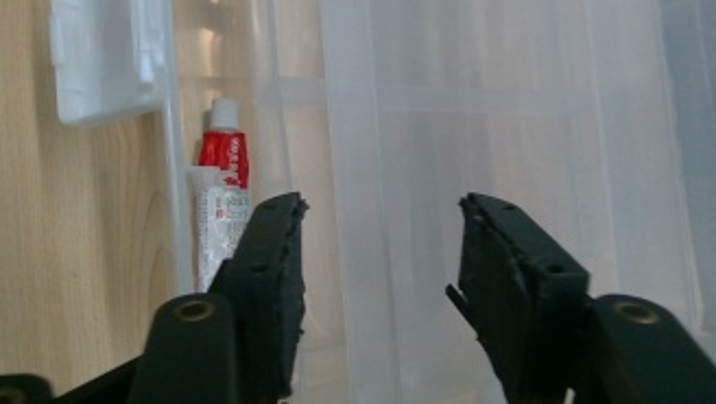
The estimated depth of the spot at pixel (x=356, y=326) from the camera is 11.1 in.
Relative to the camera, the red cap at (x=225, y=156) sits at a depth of 9.3 in.
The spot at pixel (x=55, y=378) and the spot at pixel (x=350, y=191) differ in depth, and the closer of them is the spot at pixel (x=55, y=378).
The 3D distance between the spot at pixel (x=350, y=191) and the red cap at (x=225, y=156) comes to 3.0 in.
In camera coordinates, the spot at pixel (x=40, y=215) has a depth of 8.4 in.
